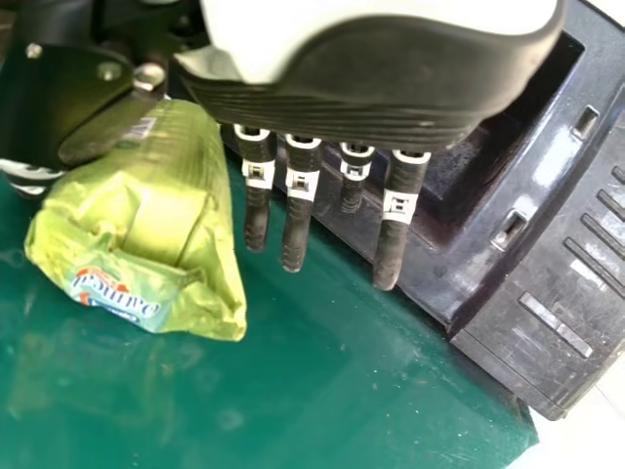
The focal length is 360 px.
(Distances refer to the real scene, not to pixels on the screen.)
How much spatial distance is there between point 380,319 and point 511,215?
11.1cm

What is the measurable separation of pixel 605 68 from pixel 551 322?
6.93 inches

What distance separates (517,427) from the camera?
0.599 ft

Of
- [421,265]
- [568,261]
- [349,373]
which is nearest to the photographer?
[349,373]

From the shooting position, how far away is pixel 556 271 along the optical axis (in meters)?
0.182

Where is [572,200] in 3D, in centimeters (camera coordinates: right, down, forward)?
(14.5, -0.6, 17.9)

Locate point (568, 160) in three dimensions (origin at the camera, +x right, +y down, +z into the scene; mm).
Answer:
(162, -34, 203)

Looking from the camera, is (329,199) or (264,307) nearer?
(264,307)

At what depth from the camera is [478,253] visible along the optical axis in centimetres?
22.7

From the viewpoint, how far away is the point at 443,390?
6.87 inches

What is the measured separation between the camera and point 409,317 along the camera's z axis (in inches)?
9.59

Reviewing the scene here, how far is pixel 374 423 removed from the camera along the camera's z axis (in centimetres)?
12.1

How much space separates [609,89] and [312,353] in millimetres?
251

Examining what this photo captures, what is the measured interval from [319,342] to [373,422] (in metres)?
0.042

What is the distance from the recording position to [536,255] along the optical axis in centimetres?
18.7

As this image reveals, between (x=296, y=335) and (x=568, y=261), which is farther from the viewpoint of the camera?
(x=568, y=261)

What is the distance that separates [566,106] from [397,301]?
0.184 m

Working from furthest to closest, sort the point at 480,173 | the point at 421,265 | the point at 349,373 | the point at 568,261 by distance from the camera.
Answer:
the point at 480,173 > the point at 421,265 > the point at 568,261 > the point at 349,373

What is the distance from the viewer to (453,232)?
23.8 cm

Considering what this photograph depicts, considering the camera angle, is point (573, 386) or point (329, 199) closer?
point (573, 386)

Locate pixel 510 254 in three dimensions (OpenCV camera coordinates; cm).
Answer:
(12.0, 2.8, 21.3)

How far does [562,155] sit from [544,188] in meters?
0.026

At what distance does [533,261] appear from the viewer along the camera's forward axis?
0.617 ft
